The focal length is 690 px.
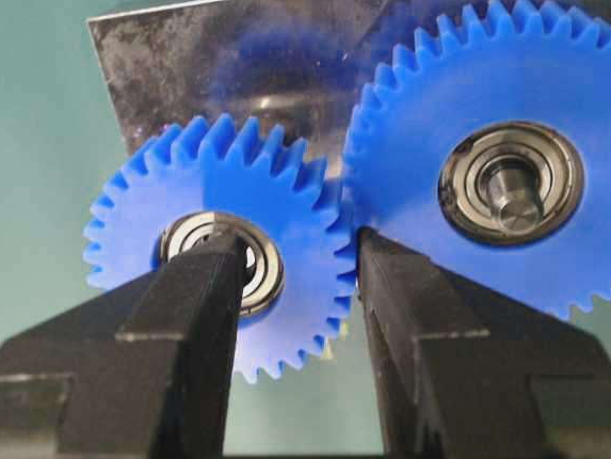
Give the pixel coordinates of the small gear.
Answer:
(303, 244)

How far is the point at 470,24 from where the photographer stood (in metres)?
0.139

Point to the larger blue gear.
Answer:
[500, 141]

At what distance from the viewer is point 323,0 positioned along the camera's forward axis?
0.571ft

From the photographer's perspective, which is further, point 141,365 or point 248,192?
point 248,192

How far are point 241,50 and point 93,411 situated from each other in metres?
0.127

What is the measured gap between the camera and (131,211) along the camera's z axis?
0.163 meters

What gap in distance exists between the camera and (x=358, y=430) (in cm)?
26.2

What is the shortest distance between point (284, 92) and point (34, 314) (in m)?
0.136

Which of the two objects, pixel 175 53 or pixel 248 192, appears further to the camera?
pixel 175 53

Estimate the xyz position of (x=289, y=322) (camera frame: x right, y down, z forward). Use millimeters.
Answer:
(-4, 23, 168)

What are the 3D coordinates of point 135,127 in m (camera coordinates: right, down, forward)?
(-0.048, -0.029, 0.196)

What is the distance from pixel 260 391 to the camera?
26.0cm

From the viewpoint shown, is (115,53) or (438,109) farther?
(115,53)

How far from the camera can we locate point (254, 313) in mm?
169

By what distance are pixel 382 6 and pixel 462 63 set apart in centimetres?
4.0

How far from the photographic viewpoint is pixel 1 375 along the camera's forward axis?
8.1cm

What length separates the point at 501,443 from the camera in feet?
0.231

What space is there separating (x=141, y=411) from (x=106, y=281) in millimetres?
100
